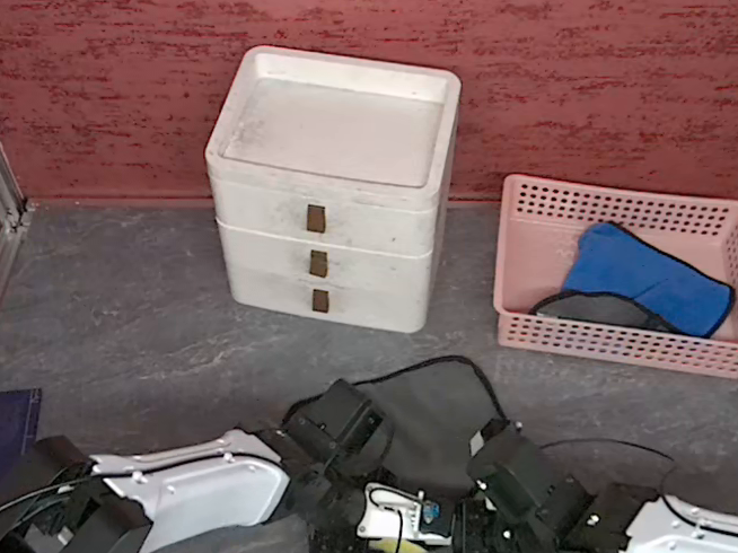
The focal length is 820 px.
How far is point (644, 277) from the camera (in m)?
1.16
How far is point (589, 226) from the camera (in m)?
1.20
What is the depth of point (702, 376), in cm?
104.1
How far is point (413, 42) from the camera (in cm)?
104.7
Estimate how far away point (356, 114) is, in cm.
100.5
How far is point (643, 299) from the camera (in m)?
1.10
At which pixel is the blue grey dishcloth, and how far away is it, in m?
(616, 275), 1.141 m
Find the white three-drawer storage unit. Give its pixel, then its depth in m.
(331, 172), 0.927 m
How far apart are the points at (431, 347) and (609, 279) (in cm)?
27.7
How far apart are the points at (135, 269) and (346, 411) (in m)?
0.54
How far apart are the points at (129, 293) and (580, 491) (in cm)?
68.8
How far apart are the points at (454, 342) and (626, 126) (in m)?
0.40
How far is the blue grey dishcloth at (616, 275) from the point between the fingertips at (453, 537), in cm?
46.3
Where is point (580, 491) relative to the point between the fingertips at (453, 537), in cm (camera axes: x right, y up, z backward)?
8.9, 9.7, 18.4
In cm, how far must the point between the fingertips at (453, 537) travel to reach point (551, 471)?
23.2
